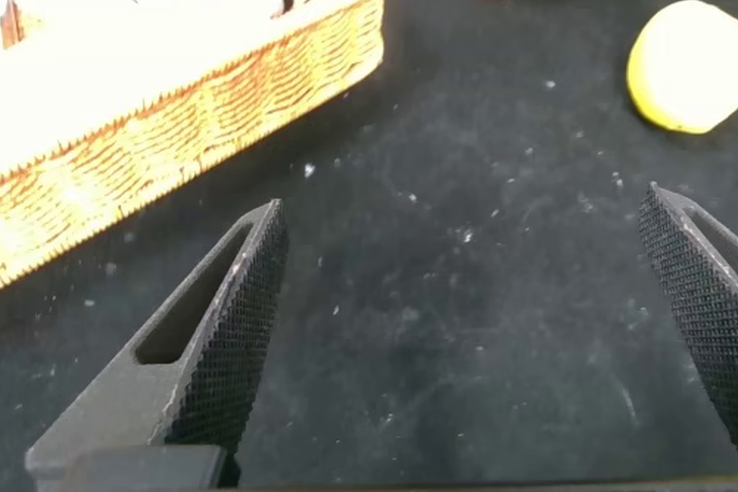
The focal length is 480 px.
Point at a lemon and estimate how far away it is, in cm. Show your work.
Location: (691, 64)
Opposite edges: (663, 125), (720, 11)
Apparent size = √((720 - 663)² + (125 - 11)²) = 127 px
Actual size ≈ 7.6 cm
Depth = focal length × actual size / apparent size = 480 × 7.6 / 127 = 28.7 cm
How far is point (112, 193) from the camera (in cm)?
20.8
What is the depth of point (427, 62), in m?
0.295
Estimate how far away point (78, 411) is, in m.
0.069
